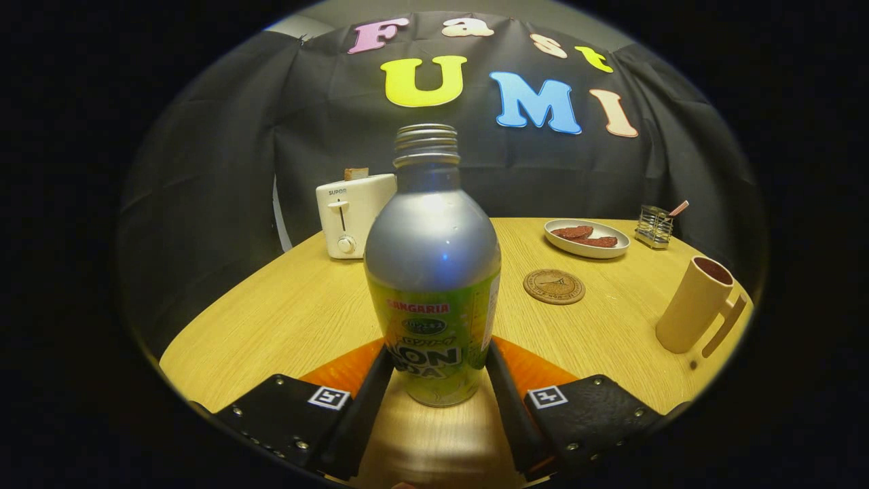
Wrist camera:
Q: Give the bottle's coordinates in the camera frame, in inches, with axes x right, y down, z forward.
A: -0.1, -0.1, 3.2
